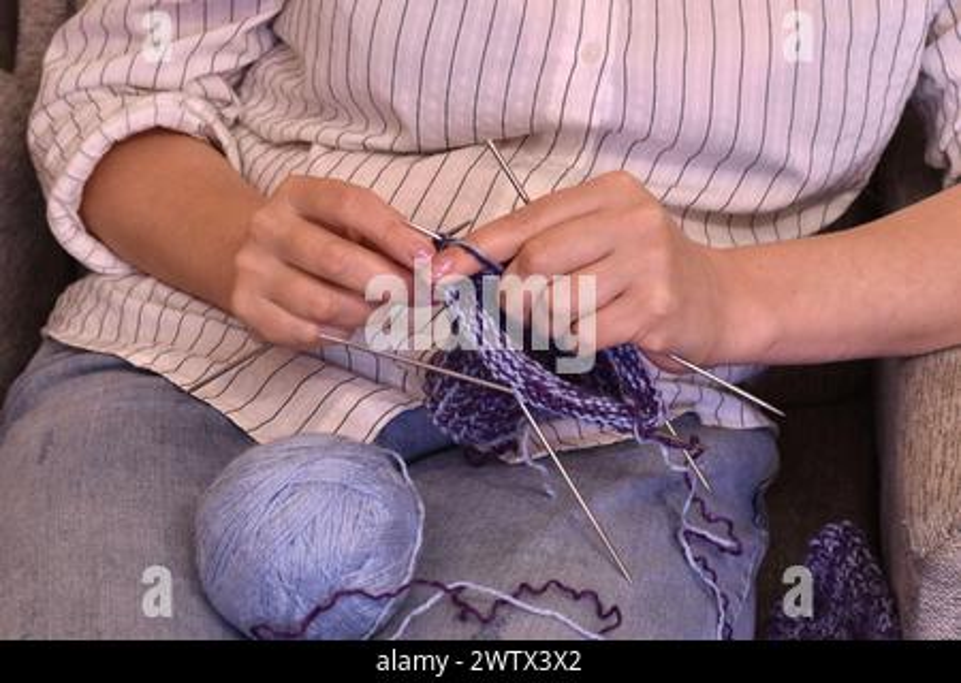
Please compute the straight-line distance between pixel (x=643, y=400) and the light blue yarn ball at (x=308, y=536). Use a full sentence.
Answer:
Taking depth into account, pixel (x=643, y=400) and the light blue yarn ball at (x=308, y=536) are 15.1 cm apart.
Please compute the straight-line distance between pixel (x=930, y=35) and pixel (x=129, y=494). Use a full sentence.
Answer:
Taking depth into account, pixel (x=930, y=35) and pixel (x=129, y=494) are 42.0 cm apart.
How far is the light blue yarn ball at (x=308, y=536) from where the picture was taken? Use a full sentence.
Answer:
The camera sees the light blue yarn ball at (x=308, y=536) at a depth of 81.5 cm.
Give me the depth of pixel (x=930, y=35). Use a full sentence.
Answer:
Pixel (x=930, y=35) appears at a camera distance of 97.8 cm.
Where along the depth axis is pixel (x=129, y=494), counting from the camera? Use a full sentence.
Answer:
The picture puts pixel (x=129, y=494) at a depth of 88.9 cm.
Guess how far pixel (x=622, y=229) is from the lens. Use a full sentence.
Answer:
The picture puts pixel (x=622, y=229) at a depth of 81.9 cm.
